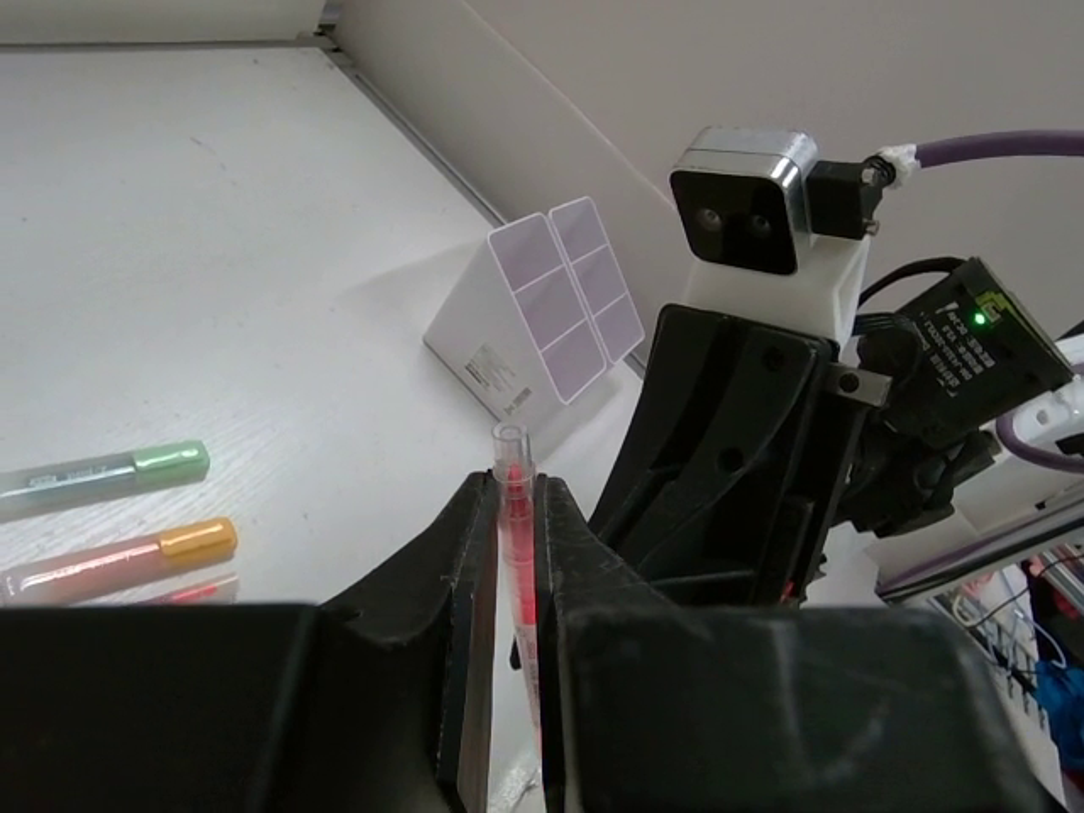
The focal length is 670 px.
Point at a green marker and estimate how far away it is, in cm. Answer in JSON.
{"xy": [73, 483], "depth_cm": 38.3}
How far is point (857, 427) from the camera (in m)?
0.210
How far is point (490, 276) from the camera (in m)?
0.553
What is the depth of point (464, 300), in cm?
58.0
